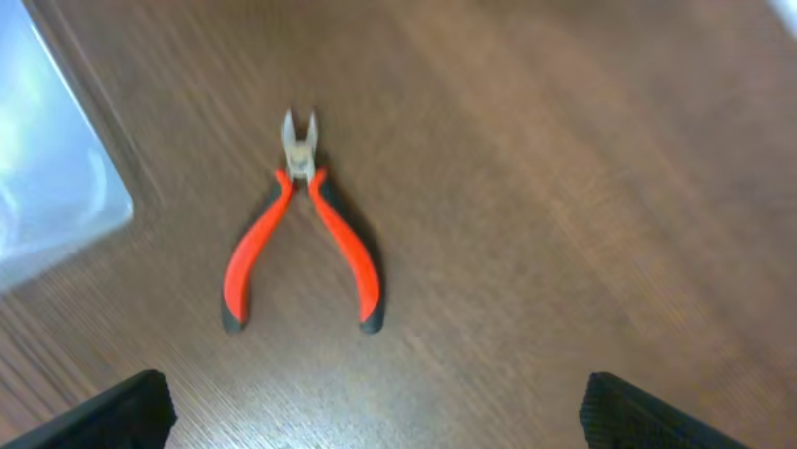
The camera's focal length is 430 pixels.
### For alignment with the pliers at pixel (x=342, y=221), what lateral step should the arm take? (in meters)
Left: 0.015 m.

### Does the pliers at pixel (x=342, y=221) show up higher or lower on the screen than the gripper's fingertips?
Higher.

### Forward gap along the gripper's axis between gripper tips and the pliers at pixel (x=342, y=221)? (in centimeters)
11.5 cm.

